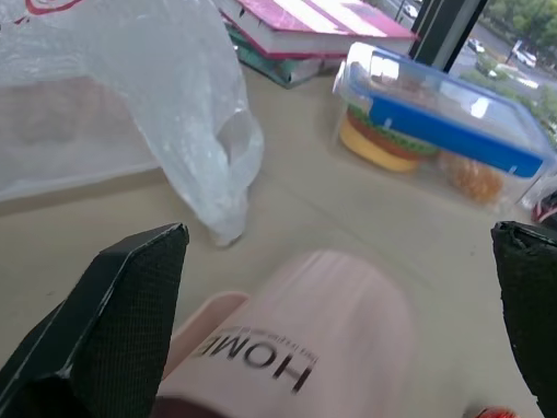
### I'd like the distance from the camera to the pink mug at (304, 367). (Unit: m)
0.138m

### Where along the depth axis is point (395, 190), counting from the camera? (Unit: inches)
15.0in

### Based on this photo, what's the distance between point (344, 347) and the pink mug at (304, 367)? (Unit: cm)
1.9cm

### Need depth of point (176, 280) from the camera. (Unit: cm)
9.6cm

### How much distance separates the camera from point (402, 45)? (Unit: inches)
21.0in

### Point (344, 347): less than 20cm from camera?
Yes

